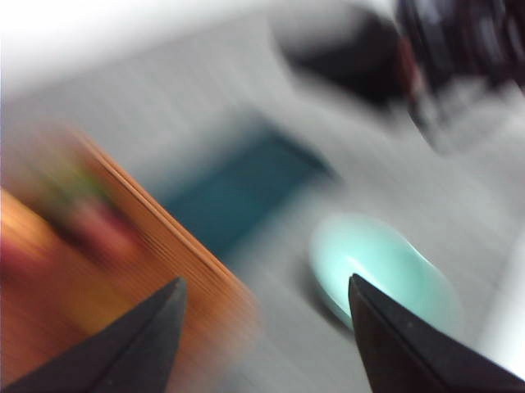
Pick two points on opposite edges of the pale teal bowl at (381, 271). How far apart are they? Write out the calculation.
Actual size ≈ 16.8 cm
Edge pixels: (311, 271), (444, 275)
Apparent size = √((444 − 311)² + (275 − 271)²) = 133 px
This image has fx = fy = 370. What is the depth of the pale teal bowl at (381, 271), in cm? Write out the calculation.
Distance = focal length × actual size / apparent size = 370 × 16.8 / 133 = 46.7 cm
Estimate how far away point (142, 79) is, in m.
0.731
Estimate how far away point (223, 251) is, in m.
0.467
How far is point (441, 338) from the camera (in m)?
0.082
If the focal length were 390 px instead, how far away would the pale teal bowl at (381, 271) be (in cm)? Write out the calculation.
Distance = focal length × actual size / apparent size = 390 × 16.8 / 133 = 49.3 cm
